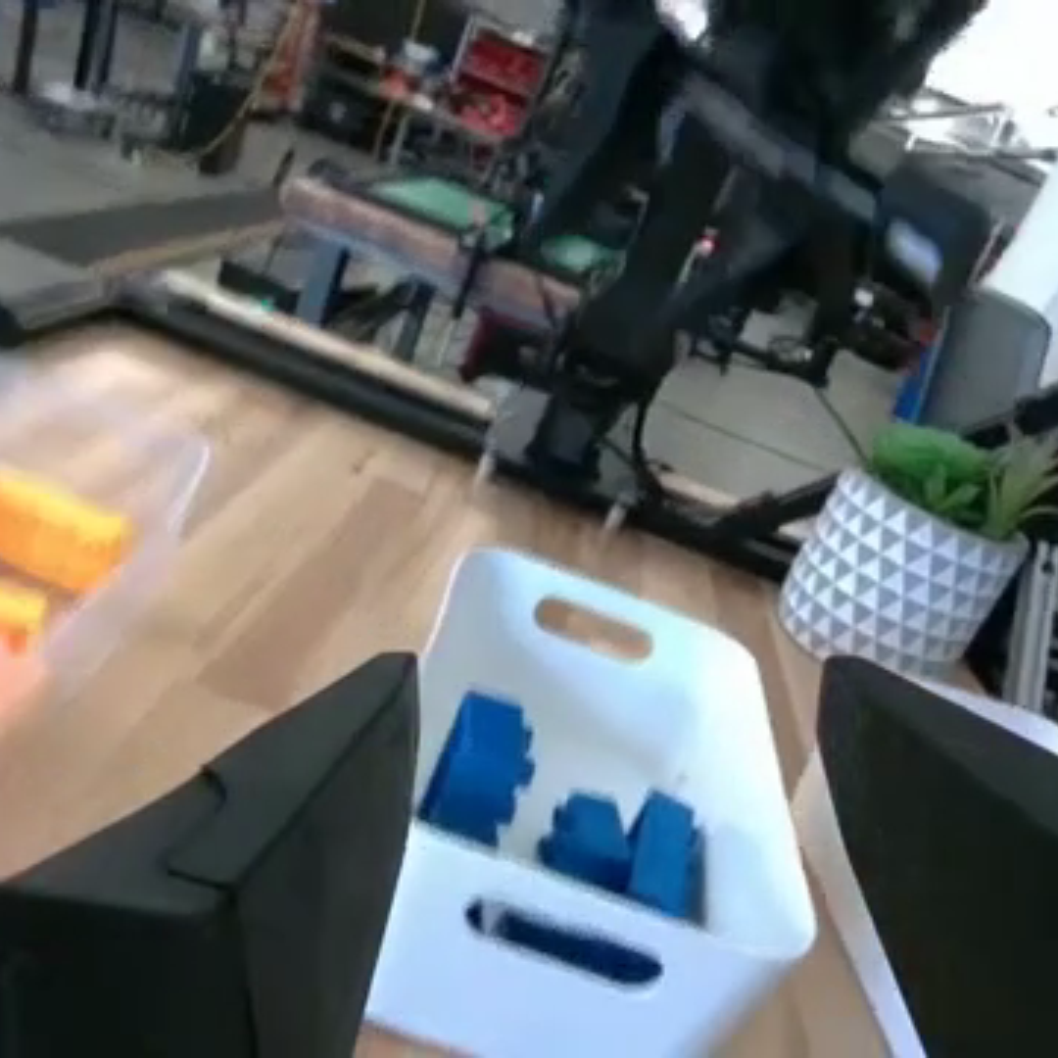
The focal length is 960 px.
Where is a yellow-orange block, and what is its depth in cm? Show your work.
Location: (45, 530)
Endpoints: (26, 574), (64, 488)
Size in the image = √((64 − 26)² + (574 − 488)²) = 94 px
Real size ≈ 4.0 cm
Distance from the camera = focal length × real size / size in the image = 960 × 4.0 / 94 = 40.9 cm
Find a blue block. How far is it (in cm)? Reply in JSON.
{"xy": [665, 839], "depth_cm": 35.6}
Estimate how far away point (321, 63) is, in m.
4.491
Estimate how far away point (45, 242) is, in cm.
342.5
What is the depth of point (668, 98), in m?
0.370
